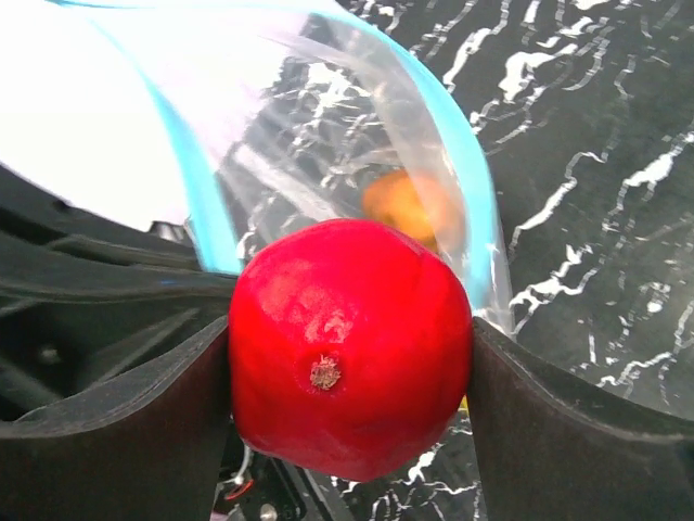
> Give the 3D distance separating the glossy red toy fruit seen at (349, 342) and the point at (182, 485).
4.6 cm
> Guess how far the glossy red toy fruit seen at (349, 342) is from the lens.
10.6 cm
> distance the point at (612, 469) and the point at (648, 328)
26.7 cm
